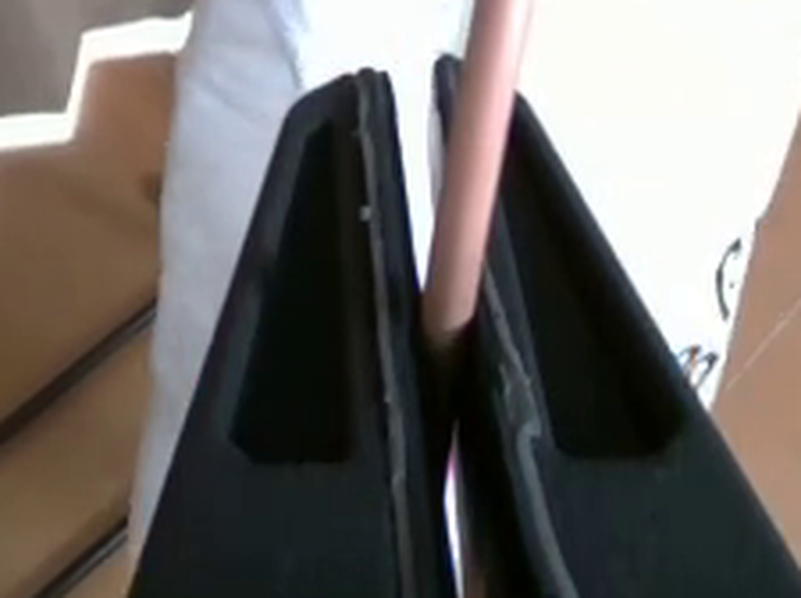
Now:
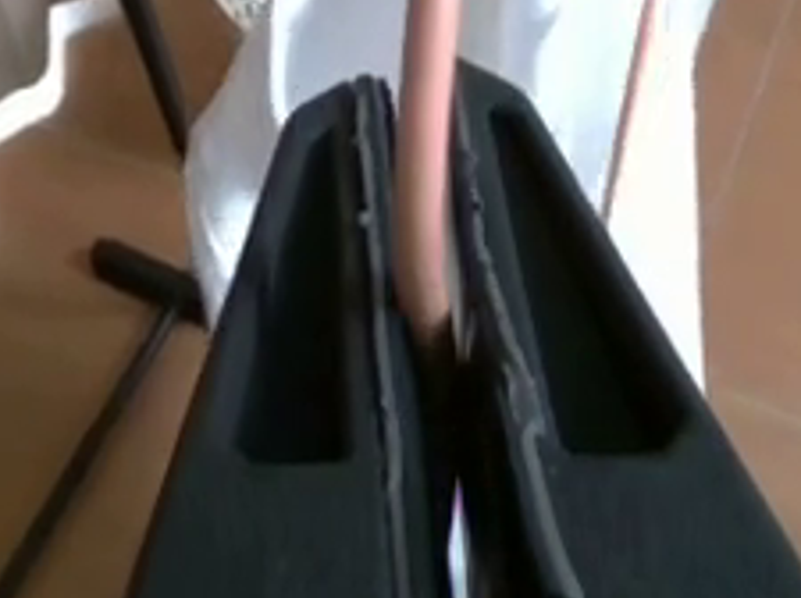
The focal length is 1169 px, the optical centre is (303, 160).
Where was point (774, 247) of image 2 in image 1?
out of view
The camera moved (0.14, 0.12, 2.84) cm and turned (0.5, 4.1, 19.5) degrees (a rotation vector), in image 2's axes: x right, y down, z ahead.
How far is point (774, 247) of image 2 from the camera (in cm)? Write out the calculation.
Same point in image 1: out of view, so can't triangulate
Depth ~ 121.3 cm
